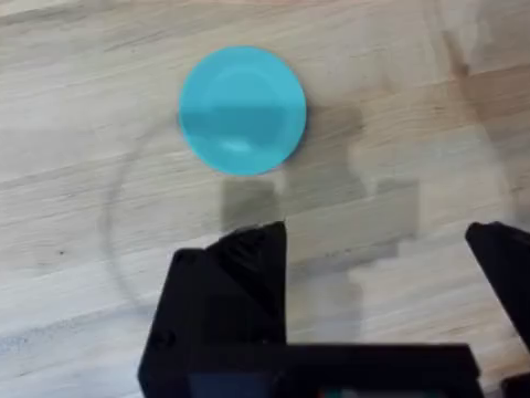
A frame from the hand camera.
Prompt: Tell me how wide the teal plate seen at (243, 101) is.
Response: The teal plate seen at (243, 101): about 4.6in.

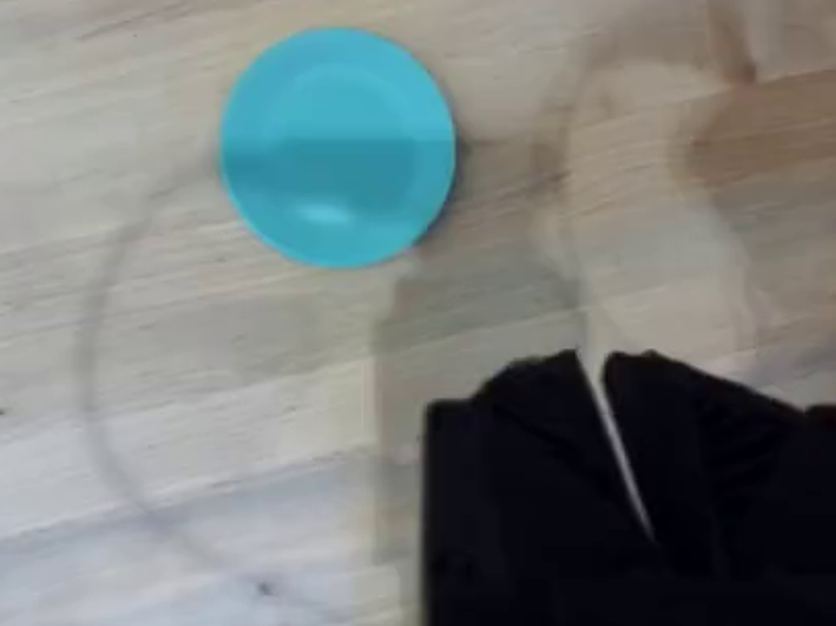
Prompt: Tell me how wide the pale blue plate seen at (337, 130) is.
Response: The pale blue plate seen at (337, 130): about 4.5in.

